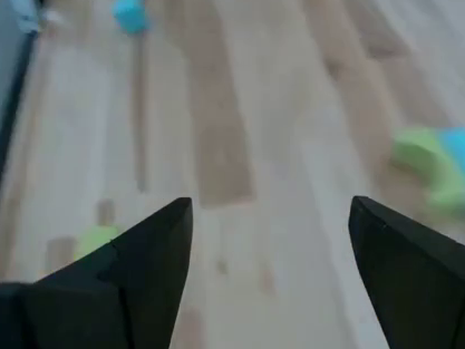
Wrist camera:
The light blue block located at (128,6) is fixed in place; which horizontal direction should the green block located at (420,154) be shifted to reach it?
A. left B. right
A. left
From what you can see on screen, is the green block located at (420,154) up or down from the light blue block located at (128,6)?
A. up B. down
B. down
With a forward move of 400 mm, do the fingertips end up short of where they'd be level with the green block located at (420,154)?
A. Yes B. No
B. No
